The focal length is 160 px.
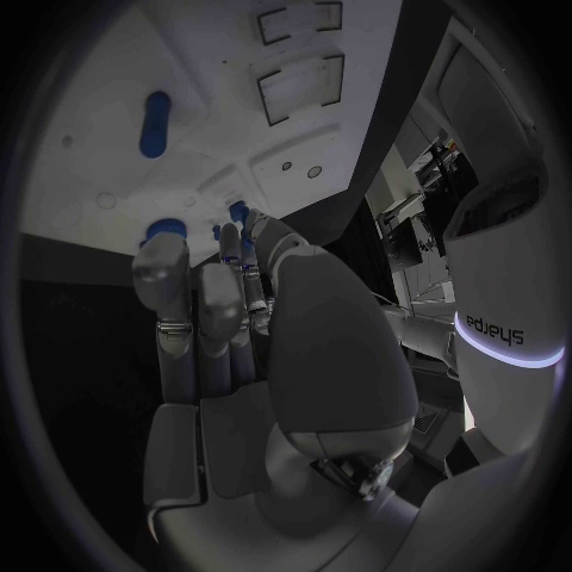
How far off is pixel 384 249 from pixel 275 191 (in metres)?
1.394

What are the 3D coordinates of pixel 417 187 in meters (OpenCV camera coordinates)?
(1.312, -0.753, 1.106)

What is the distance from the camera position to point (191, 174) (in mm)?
133

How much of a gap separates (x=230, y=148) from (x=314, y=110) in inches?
3.44

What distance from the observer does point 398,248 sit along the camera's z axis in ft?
4.289

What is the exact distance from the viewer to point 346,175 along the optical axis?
0.249m

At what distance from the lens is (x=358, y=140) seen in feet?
0.571

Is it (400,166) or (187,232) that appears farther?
(400,166)

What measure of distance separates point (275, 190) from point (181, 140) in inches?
5.66

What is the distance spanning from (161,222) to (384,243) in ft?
5.493

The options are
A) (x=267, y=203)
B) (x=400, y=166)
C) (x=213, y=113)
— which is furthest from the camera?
(x=400, y=166)

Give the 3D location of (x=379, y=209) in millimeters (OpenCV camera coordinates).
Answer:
(916, -570, 1274)

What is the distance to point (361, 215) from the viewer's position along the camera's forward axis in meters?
1.273

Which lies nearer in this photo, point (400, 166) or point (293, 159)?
point (293, 159)

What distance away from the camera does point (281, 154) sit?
0.520 feet

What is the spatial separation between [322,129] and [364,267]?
130.4 cm

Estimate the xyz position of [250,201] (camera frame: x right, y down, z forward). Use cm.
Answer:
(-4.5, -9.8, 22.1)

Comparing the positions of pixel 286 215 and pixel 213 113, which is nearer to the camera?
pixel 213 113

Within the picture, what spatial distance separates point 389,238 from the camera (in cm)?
138.1

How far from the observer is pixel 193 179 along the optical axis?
5.51 inches

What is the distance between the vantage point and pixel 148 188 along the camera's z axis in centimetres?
11.5

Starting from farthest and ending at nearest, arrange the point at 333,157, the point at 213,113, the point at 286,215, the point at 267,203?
the point at 286,215, the point at 267,203, the point at 333,157, the point at 213,113

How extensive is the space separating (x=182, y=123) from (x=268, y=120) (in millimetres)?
68
